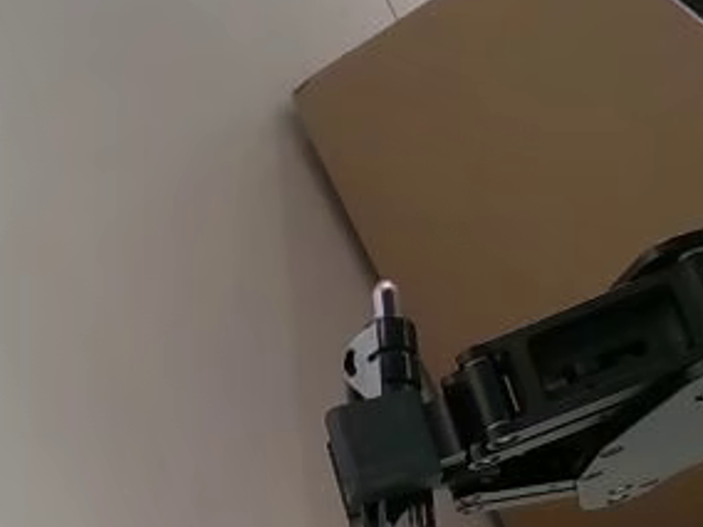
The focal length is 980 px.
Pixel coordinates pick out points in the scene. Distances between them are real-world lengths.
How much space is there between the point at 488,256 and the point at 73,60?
43.2 cm

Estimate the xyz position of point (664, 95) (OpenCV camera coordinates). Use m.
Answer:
(0.282, -0.149, 0.895)

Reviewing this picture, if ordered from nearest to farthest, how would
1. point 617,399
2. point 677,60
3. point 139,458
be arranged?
point 617,399
point 139,458
point 677,60

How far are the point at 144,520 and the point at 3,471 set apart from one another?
0.379 feet

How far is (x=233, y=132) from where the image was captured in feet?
3.136

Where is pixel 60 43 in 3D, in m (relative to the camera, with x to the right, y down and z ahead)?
(-0.229, -0.171, 0.803)

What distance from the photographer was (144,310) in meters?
0.759

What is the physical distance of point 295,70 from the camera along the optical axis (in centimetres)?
110.5

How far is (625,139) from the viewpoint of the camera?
36.07 inches

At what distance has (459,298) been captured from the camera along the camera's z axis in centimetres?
101.3

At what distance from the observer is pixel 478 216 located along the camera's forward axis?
0.989 m

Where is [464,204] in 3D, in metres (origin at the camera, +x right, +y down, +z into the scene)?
(0.114, -0.057, 0.993)

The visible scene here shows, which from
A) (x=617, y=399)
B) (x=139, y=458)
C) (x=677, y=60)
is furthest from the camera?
(x=677, y=60)

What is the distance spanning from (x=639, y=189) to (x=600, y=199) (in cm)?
3.8

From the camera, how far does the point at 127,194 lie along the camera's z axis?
79.8 cm

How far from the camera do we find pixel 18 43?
2.506 feet

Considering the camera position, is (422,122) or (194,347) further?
(422,122)

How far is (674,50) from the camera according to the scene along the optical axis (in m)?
0.886

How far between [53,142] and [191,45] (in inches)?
9.51

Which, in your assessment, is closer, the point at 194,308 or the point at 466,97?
the point at 194,308

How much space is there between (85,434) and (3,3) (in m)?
0.336

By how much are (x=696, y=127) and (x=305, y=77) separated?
16.90 inches

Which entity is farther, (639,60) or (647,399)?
(639,60)
